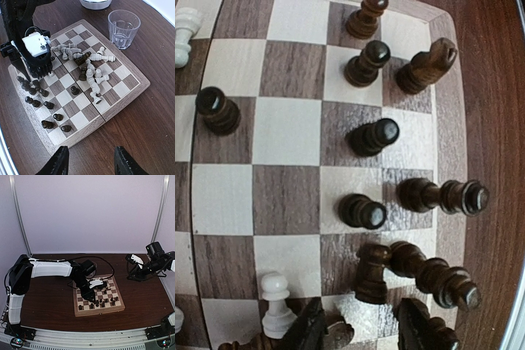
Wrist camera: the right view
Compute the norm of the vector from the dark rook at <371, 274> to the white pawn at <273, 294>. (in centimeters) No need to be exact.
About 4cm

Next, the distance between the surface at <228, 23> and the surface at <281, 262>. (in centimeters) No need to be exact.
About 12cm

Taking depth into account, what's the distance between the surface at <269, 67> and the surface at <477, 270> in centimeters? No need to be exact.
About 19cm

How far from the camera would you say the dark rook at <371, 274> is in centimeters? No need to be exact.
About 10cm

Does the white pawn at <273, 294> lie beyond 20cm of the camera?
No

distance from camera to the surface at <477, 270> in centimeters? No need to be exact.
About 16cm

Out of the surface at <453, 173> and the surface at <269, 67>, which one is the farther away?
The surface at <453, 173>

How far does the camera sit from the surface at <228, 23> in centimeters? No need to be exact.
About 10cm

